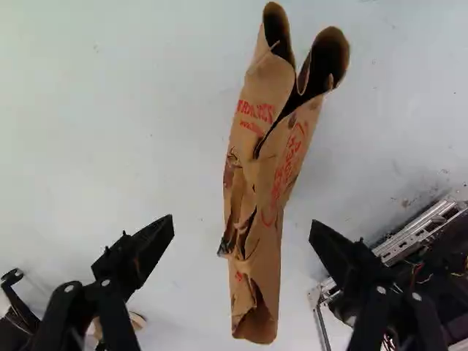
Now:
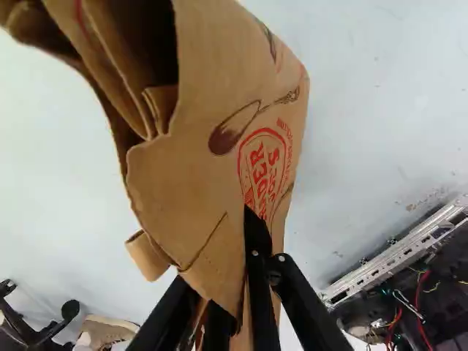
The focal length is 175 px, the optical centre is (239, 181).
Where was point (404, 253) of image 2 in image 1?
[399, 246]
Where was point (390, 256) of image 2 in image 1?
[386, 249]
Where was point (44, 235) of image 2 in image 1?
[55, 224]
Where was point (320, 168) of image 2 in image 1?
[321, 164]
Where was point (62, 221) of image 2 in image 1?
[74, 210]
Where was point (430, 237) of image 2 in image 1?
[423, 231]
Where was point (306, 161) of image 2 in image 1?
[308, 156]
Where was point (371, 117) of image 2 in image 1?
[368, 116]
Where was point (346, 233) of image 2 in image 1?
[345, 227]
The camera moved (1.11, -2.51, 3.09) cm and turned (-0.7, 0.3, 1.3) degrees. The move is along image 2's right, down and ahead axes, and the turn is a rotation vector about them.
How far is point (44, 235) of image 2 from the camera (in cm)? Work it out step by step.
Same point in image 1: (55, 224)
Lens distortion: too large to triangulate
Depth ≈ 64.3 cm
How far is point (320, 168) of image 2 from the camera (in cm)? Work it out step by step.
Same point in image 1: (321, 164)
Lens distortion: small
Without the rotation = (321, 164) rotated by (0.7, -0.3, -1.3) degrees = (320, 160)
Disparity in y = 160 - 168 = -8 px, too small to triangulate
Depth ≈ 44.5 cm
